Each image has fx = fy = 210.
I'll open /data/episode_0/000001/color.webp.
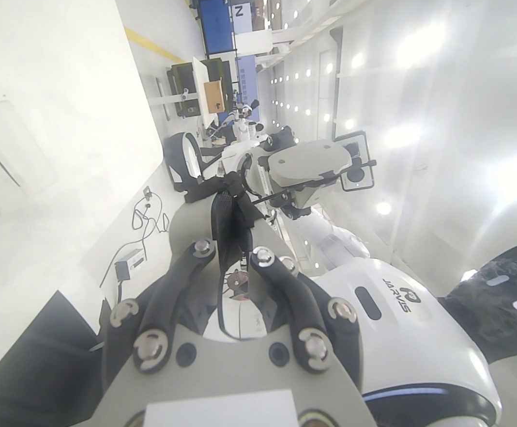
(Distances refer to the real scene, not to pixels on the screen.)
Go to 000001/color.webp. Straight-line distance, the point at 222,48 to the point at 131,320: 7.01 m.
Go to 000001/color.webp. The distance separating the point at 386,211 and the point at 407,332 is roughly 5.14 m.
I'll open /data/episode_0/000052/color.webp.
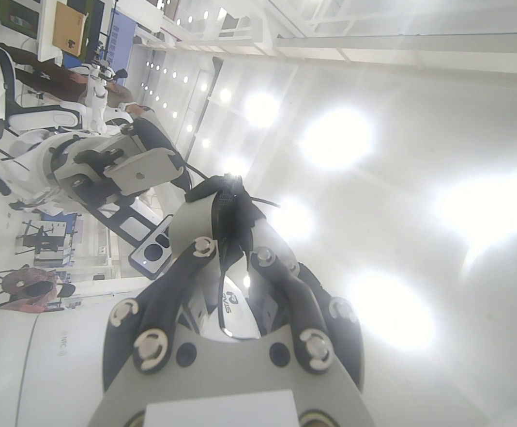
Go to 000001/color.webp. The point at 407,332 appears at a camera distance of 0.41 m.
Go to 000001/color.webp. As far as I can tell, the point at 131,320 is 0.07 m from the camera.
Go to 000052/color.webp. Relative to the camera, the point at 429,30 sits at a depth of 2.77 m.
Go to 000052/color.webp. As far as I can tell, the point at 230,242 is 0.12 m from the camera.
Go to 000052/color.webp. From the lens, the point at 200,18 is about 5.88 m away.
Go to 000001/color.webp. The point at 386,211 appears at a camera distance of 4.92 m.
